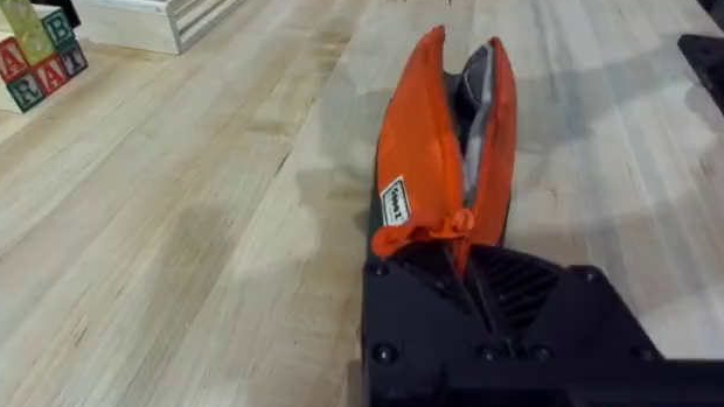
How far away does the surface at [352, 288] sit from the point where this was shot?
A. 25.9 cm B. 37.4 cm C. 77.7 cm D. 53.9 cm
A
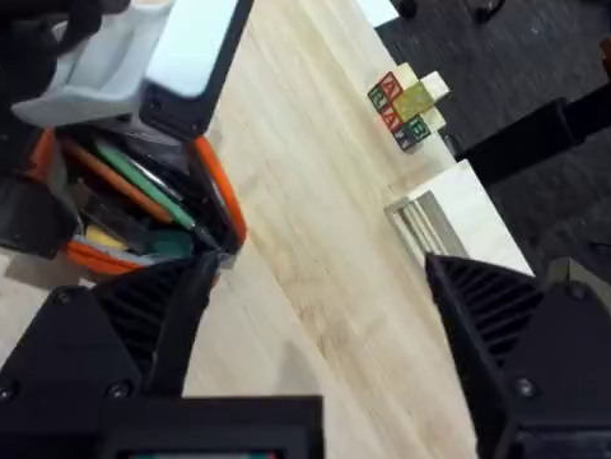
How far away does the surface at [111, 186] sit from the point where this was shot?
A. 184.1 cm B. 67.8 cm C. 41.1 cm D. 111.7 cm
C
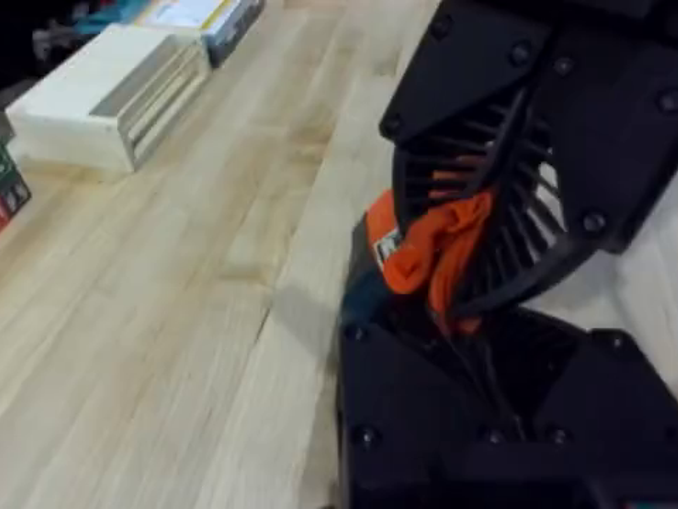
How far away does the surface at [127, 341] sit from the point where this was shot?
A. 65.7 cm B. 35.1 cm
B
